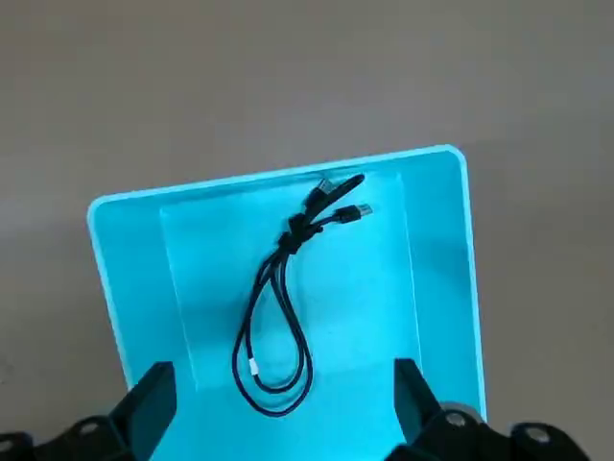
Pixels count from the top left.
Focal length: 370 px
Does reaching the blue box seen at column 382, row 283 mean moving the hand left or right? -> right
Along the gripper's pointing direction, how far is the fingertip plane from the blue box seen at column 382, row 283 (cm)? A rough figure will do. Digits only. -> 19
